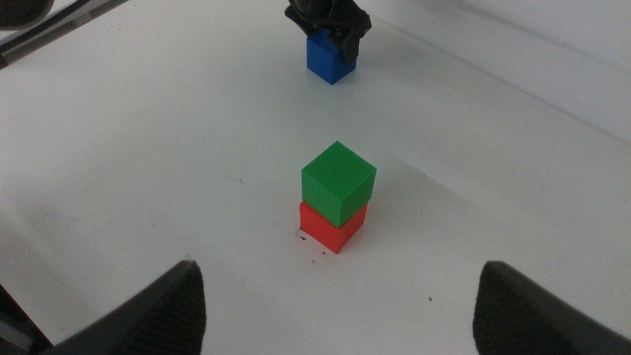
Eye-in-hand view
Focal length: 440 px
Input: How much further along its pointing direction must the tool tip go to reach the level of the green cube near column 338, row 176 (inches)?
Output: 10.7
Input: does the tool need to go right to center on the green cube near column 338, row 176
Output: Yes
